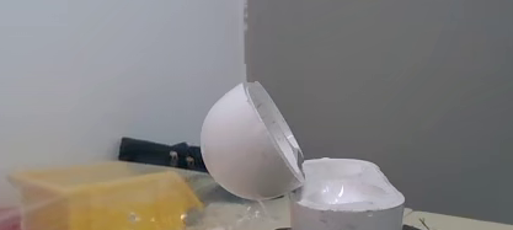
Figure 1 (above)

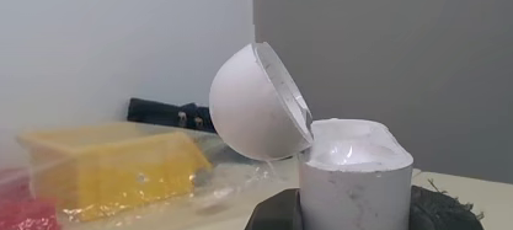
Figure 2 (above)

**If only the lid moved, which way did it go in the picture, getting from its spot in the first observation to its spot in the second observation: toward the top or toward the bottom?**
toward the top

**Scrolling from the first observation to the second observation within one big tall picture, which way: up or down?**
down

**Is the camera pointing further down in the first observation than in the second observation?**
no

